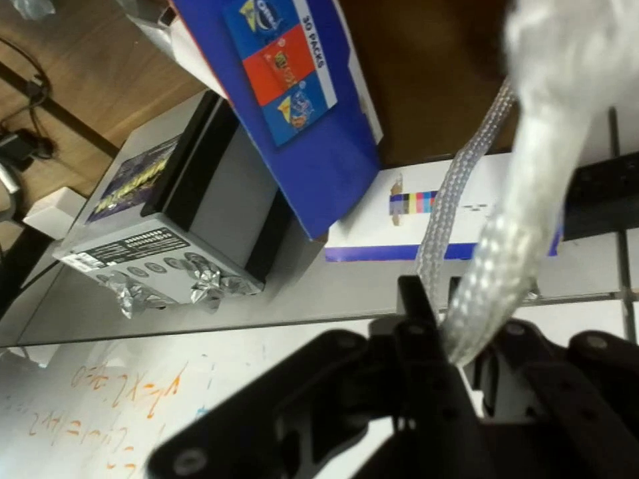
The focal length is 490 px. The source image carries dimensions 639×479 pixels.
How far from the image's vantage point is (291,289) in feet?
1.793

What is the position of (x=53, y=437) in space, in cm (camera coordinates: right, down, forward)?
(-37.4, 28.0, 71.3)

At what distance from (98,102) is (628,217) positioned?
638 mm

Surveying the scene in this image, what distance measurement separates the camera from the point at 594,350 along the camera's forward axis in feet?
0.371

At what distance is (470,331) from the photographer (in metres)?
0.134

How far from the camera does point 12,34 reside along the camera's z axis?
0.608m

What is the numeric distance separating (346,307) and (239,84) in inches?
10.79

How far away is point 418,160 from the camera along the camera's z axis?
1.202 ft

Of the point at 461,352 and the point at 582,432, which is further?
the point at 461,352

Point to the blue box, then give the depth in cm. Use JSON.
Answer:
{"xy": [321, 159], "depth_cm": 31.9}

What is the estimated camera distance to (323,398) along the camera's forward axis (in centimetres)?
10.6

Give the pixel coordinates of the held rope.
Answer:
(507, 260)

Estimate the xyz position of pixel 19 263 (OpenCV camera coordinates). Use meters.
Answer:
(-0.576, 0.047, 0.979)

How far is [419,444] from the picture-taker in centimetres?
8.0

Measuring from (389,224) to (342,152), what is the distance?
6.2 cm

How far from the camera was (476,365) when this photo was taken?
13.7 centimetres

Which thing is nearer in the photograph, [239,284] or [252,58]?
[252,58]

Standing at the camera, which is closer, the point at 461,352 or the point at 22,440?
the point at 461,352

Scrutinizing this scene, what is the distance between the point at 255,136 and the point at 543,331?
239 millimetres
